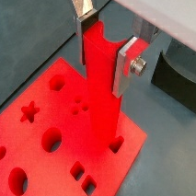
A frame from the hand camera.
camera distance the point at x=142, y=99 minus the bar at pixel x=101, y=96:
18 centimetres
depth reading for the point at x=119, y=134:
25 centimetres
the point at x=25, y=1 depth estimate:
35 centimetres
